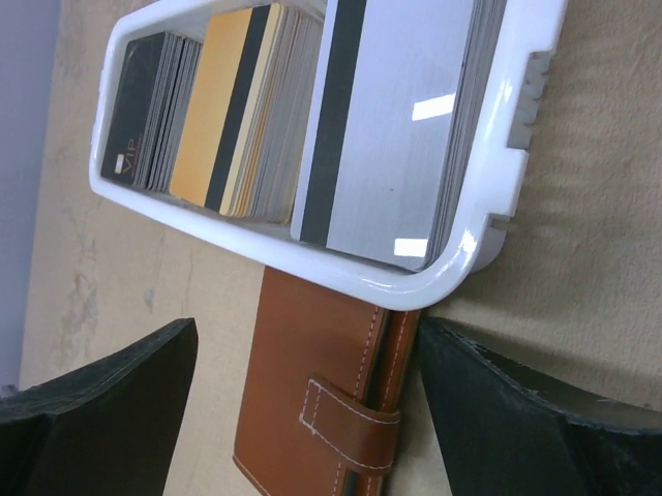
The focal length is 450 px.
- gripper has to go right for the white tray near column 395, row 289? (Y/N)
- Y
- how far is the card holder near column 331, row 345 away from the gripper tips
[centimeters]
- 1.1 centimeters
